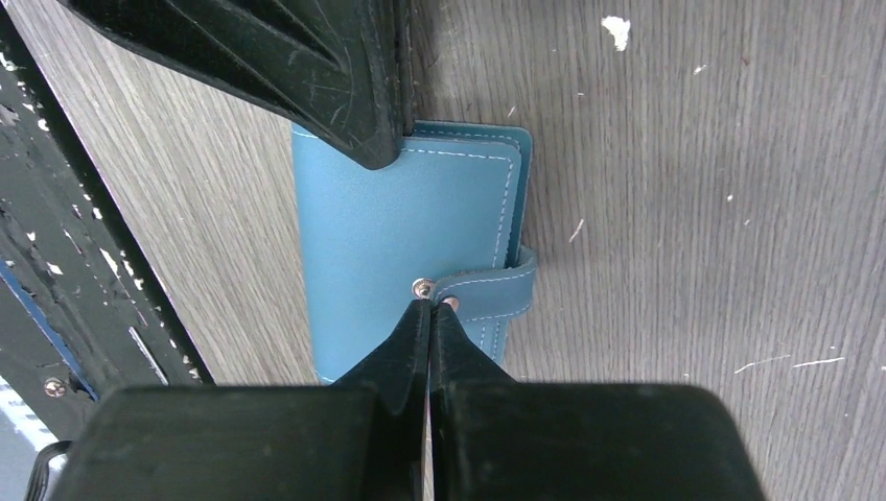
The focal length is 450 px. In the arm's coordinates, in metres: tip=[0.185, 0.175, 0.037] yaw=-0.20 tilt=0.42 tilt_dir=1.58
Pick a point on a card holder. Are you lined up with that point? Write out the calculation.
Card holder: pixel (411, 221)
Spot straight below the gripper: (436, 268)
Offset right in the picture ~ -0.006 m
Offset up in the picture ~ 0.028 m
Picture right, in the arm's axes = (cos(yaw), sin(yaw)) = (cos(-0.20), sin(-0.20)) = (0.980, -0.199)
Picture up, in the arm's axes = (-sin(yaw), cos(yaw)) = (0.199, 0.980)
Move = offset right * picture right + offset up * picture up = -0.006 * (0.980, -0.199) + 0.028 * (0.199, 0.980) = (0.000, 0.029) m
New position = tip + move = (0.185, 0.175) + (0.000, 0.029) = (0.185, 0.204) m
Length of the move = sqrt(0.000**2 + 0.029**2) = 0.029 m
Lined up (within 0.02 m)? 0.029 >= 0.02, so no
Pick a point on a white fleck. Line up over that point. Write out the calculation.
White fleck: pixel (613, 23)
Spot straight below the gripper: (436, 268)
Offset right in the picture ~ 0.052 m
Offset up in the picture ~ 0.086 m
Picture right, in the arm's axes = (cos(yaw), sin(yaw)) = (cos(-0.20), sin(-0.20)) = (0.980, -0.199)
Picture up, in the arm's axes = (-sin(yaw), cos(yaw)) = (0.199, 0.980)
Move = offset right * picture right + offset up * picture up = 0.052 * (0.980, -0.199) + 0.086 * (0.199, 0.980) = (0.068, 0.074) m
New position = tip + move = (0.185, 0.175) + (0.068, 0.074) = (0.253, 0.249) m
Length of the move = sqrt(0.068**2 + 0.074**2) = 0.100 m
Lined up before the move (within 0.02 m)? 0.100 >= 0.02, so no
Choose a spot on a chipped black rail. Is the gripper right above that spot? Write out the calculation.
Chipped black rail: pixel (72, 256)
Spot straight below the gripper: (436, 268)
Offset right in the picture ~ -0.158 m
Offset up in the picture ~ -0.004 m
Picture right, in the arm's axes = (cos(yaw), sin(yaw)) = (cos(-0.20), sin(-0.20)) = (0.980, -0.199)
Picture up, in the arm's axes = (-sin(yaw), cos(yaw)) = (0.199, 0.980)
Move = offset right * picture right + offset up * picture up = -0.158 * (0.980, -0.199) + (-0.004) * (0.199, 0.980) = (-0.156, 0.028) m
New position = tip + move = (0.185, 0.175) + (-0.156, 0.028) = (0.029, 0.203) m
Length of the move = sqrt((-0.156)**2 + 0.028**2) = 0.158 m
Lined up (within 0.02 m)? 0.158 >= 0.02, so no
